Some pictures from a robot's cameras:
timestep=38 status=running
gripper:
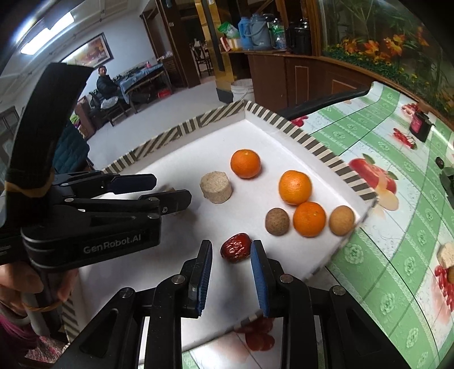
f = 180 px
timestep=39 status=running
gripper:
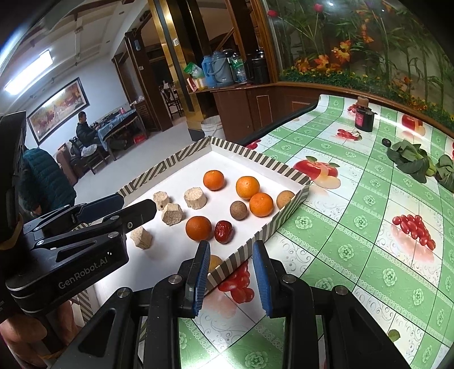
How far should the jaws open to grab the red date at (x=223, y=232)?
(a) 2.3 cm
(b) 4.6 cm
a
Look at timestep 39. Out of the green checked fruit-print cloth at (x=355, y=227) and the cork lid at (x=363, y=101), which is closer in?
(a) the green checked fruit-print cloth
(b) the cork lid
a
